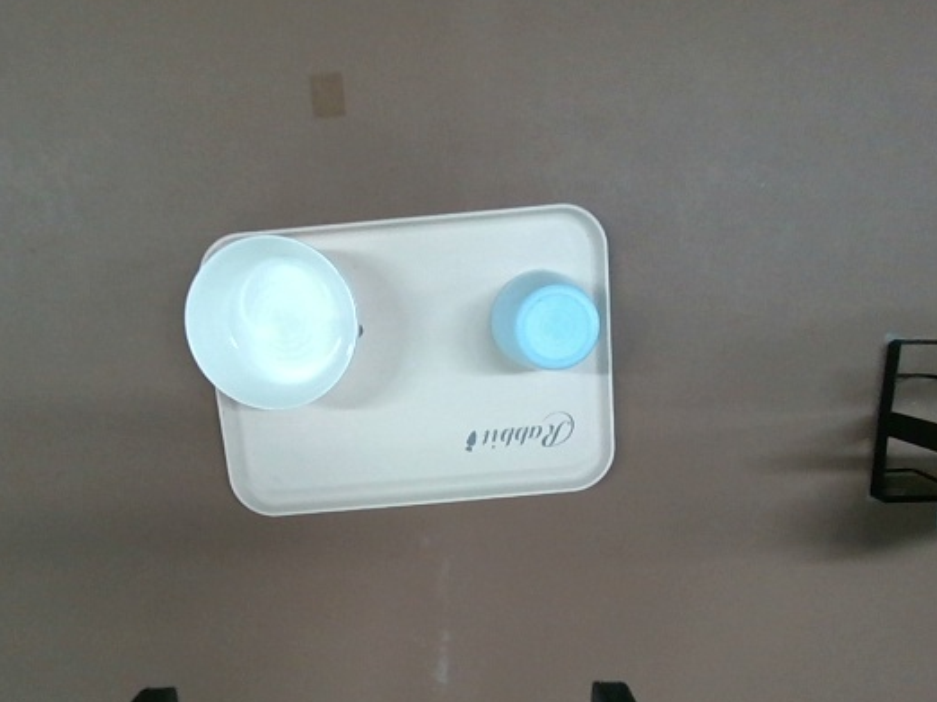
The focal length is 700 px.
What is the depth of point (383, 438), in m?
0.557
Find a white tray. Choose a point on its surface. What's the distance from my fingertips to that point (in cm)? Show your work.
Where the fingertips would meet: pixel (389, 696), depth ≈ 16.4 cm
White tray: pixel (433, 421), depth ≈ 55.4 cm
Ahead = object depth - fingertip depth = 55.4 - 16.4 = 39.0 cm
Right of the fingertips ≈ 1.1 cm
Down from the fingertips ≈ -7.2 cm
Distance = √(ahead² + right² + down²) = √(39.0² + 1.1² + (-7.2)²) = 39.7 cm
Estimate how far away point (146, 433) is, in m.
0.557
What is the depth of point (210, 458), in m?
0.561
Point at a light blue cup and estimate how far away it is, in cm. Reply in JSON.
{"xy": [544, 322], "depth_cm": 44.6}
